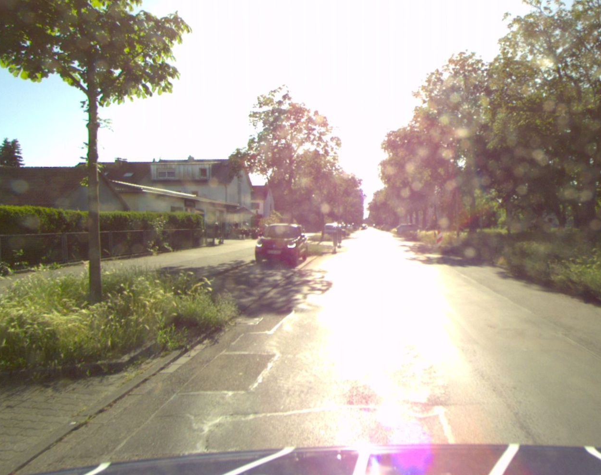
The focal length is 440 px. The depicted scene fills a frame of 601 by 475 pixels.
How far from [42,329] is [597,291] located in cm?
866

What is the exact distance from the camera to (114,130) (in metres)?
7.15

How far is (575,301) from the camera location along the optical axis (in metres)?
8.46

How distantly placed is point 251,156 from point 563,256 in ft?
51.6

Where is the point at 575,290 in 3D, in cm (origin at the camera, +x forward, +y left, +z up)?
(835, -579, -112)

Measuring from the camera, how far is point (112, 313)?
6.40 m

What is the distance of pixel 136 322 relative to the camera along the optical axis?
6237 mm

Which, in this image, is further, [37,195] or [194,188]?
[194,188]

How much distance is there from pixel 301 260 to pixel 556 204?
26562 mm

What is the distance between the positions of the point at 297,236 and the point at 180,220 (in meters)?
8.56

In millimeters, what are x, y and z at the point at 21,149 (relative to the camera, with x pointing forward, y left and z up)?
(75633, 42323, 13922)

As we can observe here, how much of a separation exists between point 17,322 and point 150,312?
4.91 ft

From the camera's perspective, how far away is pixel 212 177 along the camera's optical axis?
55.5 metres

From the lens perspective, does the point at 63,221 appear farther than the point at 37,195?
No

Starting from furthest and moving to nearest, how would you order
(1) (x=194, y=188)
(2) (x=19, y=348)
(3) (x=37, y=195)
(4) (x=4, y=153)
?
(4) (x=4, y=153) → (1) (x=194, y=188) → (3) (x=37, y=195) → (2) (x=19, y=348)

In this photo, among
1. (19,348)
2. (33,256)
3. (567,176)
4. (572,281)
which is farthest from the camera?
(567,176)

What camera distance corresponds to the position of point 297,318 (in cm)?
807

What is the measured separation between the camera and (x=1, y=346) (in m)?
5.32

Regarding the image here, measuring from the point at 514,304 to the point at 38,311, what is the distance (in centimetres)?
803

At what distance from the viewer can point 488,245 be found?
63.8 feet

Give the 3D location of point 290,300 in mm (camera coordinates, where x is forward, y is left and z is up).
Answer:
(10026, 108, -1407)

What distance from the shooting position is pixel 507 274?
1282cm
